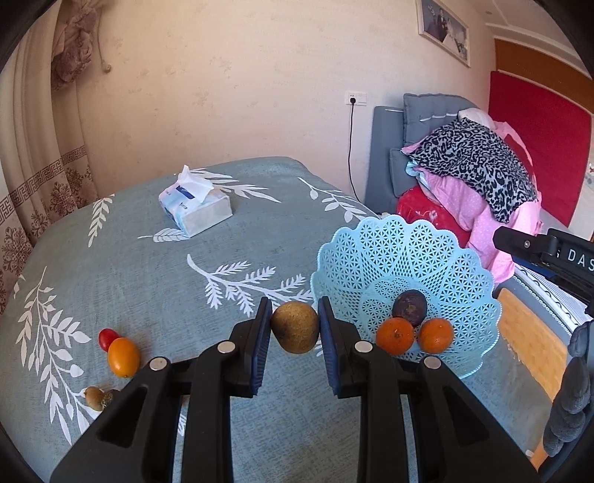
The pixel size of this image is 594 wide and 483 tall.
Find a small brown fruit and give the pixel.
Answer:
(95, 398)

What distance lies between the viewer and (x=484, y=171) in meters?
0.816

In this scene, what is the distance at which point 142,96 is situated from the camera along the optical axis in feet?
2.273

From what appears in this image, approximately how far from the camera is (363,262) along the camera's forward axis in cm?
27.4

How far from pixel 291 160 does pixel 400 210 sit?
106.1 cm

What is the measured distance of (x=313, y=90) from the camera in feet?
3.465

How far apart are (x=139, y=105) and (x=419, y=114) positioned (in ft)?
5.214

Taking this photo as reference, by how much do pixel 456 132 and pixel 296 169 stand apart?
1.340 meters

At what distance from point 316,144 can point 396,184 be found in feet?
1.923

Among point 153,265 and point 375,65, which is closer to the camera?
point 153,265

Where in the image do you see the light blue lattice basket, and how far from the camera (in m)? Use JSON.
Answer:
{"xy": [394, 245], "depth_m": 0.280}

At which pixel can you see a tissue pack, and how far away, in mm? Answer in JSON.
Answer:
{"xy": [195, 206], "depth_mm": 327}

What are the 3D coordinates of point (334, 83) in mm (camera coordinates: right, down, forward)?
(232, -945, 1074)

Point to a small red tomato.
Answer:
(106, 339)

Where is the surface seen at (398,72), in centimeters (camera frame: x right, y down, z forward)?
(74.5, -124.4, 116.5)

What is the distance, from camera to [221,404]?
0.050 m

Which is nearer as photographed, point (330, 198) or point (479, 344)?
point (479, 344)

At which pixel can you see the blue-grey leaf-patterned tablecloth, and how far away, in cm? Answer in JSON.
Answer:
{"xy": [149, 279], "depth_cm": 27.0}

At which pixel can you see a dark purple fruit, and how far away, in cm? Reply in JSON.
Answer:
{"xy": [409, 307], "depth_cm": 20.7}

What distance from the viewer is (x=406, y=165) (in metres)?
1.268

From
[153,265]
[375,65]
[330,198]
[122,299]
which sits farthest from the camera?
[375,65]

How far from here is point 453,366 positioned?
0.152 metres

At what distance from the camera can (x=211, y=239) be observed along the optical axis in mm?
335
